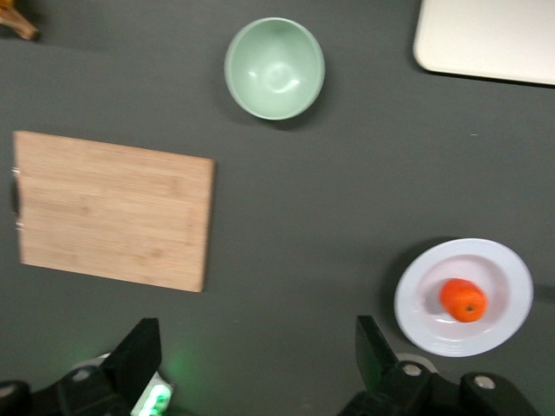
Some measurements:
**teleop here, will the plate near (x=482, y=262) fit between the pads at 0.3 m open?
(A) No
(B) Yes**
(B)

